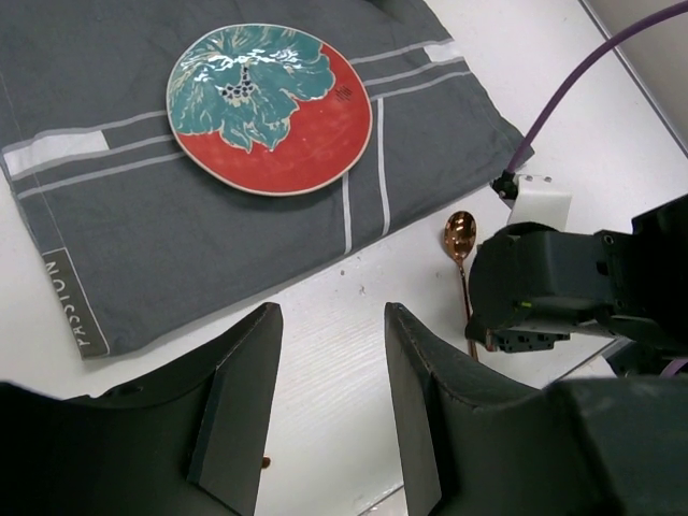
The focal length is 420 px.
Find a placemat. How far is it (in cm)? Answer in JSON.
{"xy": [148, 244], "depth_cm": 39.3}
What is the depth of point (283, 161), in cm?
44.4
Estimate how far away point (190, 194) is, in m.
0.417
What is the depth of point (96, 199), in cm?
39.2
